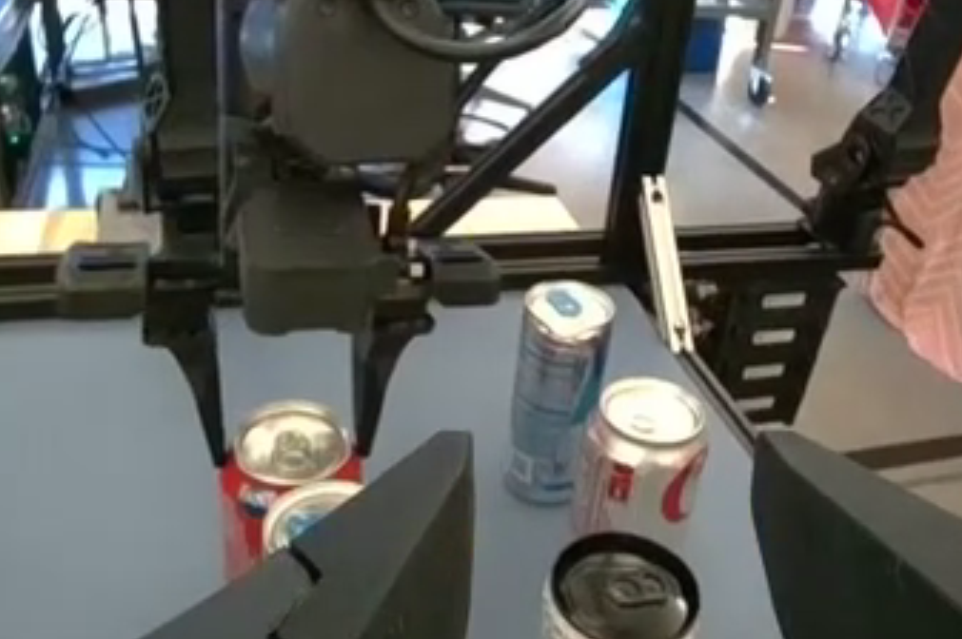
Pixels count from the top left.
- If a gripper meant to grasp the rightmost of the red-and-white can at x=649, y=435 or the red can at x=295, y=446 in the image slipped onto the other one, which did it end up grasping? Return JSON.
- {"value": "the red can"}
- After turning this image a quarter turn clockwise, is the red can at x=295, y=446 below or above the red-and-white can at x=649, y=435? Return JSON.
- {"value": "above"}
